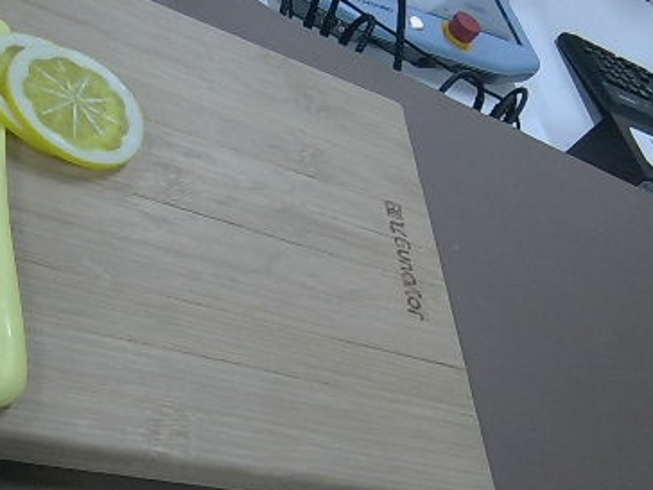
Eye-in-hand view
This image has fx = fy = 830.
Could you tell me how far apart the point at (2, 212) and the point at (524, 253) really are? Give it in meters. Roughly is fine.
That's roughly 0.31m.
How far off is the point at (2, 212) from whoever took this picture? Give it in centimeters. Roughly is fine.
About 28cm from the camera.
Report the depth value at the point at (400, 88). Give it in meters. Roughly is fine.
I'd say 0.52m.
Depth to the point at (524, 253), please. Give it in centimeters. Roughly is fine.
Around 49cm.
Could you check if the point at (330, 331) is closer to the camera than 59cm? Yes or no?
yes
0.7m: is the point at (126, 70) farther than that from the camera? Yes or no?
no
